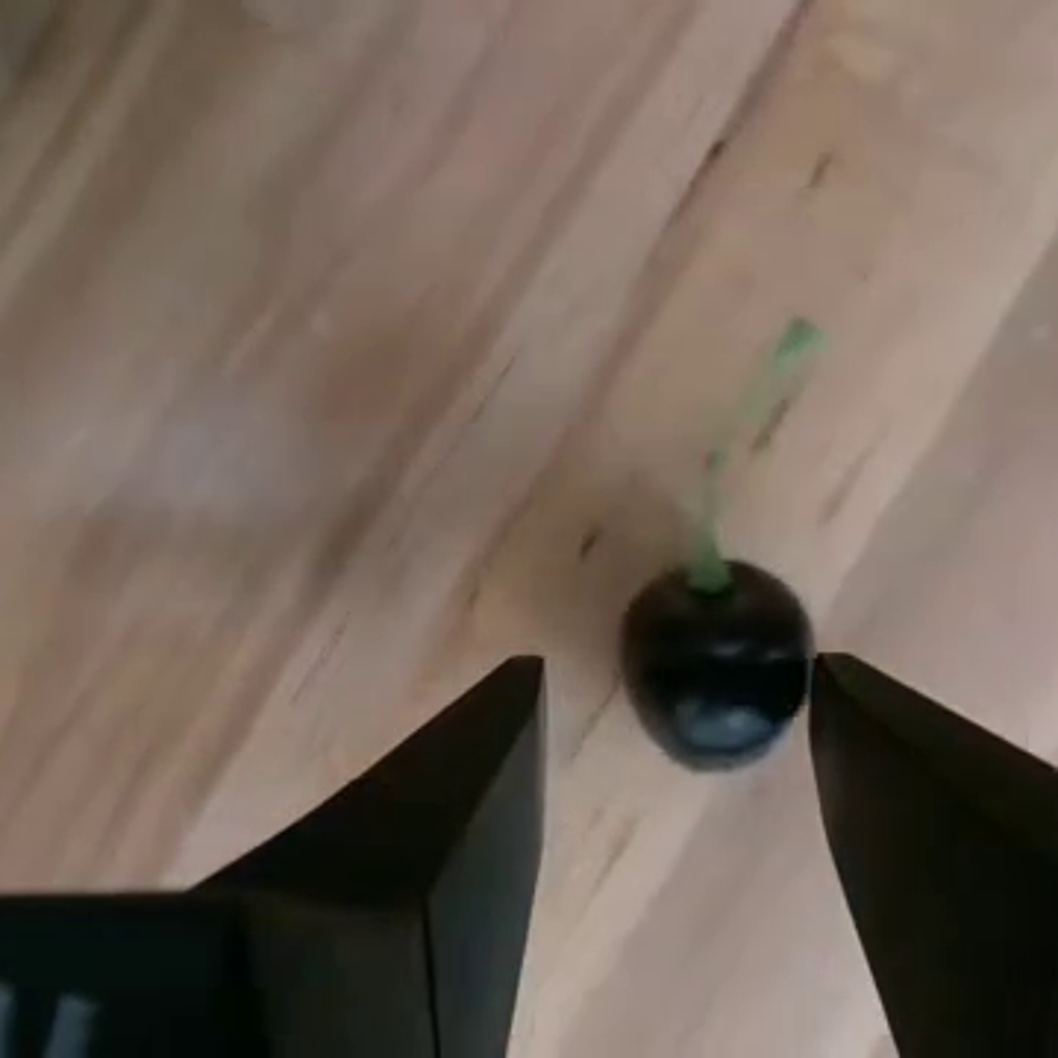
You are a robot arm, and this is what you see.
**Question:** How wide is the dark cherry at (x=715, y=645), for grasping purposes? (Unit: inches)
**Answer:** About 0.9 inches, judging by the image.

**Question:** how far away is the dark cherry at (x=715, y=645) from the camera in this shot
(Unit: inches)
**Answer:** The dark cherry at (x=715, y=645) sits about 4.2 inches away.

